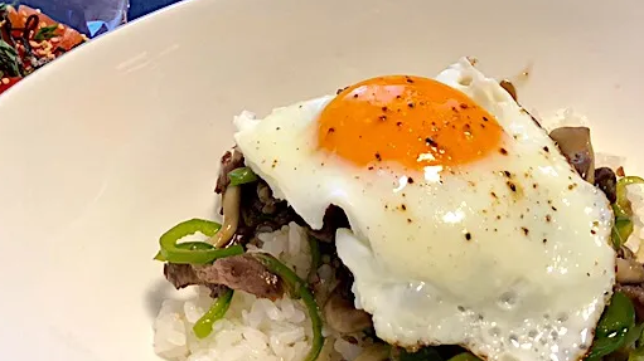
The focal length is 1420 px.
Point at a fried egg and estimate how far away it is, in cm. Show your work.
Location: (448, 218)
Opposite edges: (296, 105), (595, 327)
Span in pixels = sqrt((595 - 296)**2 + (327 - 105)**2) = 372 px
Physical span ~ 11.3 cm
Distance = focal length * physical span / span in pixels = 1420 * 11.3 / 372 = 43.1 cm
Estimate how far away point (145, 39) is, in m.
0.478
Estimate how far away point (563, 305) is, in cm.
42.6
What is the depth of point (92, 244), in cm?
45.7
